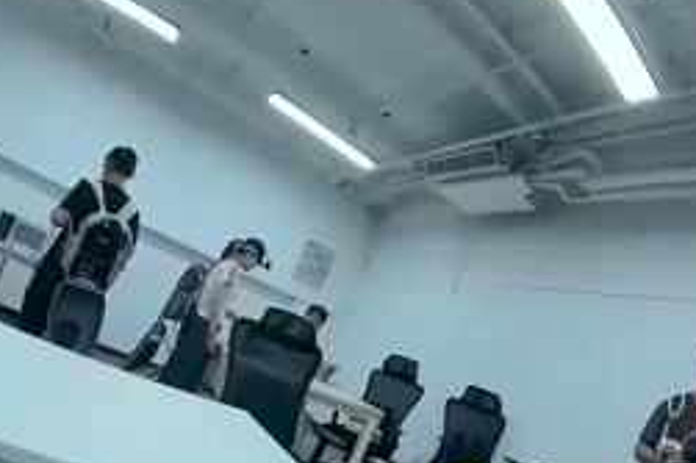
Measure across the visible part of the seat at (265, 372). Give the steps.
Physical size ≈ 43.1 cm
Edge pixels: (227, 359), (305, 386)
Size in pixels = √((305 − 227)² + (386 − 359)²) = 83 px
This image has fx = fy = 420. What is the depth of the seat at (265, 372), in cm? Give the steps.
Depth = focal length × physical size ÷ size in pixels = 420 × 43.1 ÷ 83 = 218.1 cm
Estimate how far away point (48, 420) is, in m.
0.520
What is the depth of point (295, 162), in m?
5.212
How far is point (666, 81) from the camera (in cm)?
250.4
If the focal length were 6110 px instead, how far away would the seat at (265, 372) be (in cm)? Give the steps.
Depth = focal length × physical size ÷ size in pixels = 6110 × 43.1 ÷ 83 = 3172.8 cm
